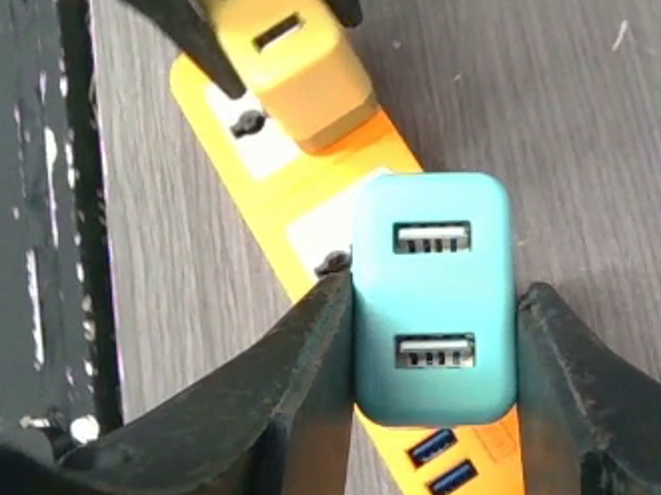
1. To place a cup beside the plug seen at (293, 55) on the side away from the teal USB adapter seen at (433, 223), should it go right or left of the plug in the image?
left
2. If a cursor that belongs on the plug sat on the teal USB adapter instead, which way would it be off, left or right?
right
3. Suppose a depth-based mist overlay is applied to the picture. Which of the teal USB adapter or the plug would be hidden less by the mist?
the teal USB adapter
4. If an ultrasonic sensor beside the lens pinged both, which echo would return last: the teal USB adapter or the plug?
the plug
5. Reading the image from its top edge downward, does the plug come after the teal USB adapter?
no
